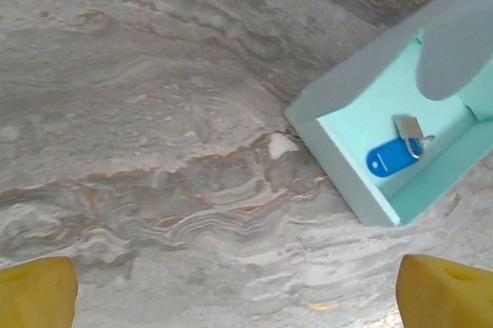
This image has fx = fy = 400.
If the camera had to dodge the paper box near (430,71), which way should it dodge, left or right?

left

Right or left: which direction should I push the metal clip to close its gap with the photo's centre line?

left

Which way should a virtual pan shift the view, left or right, so that the paper box near (430,71) drifts toward the edge?

left

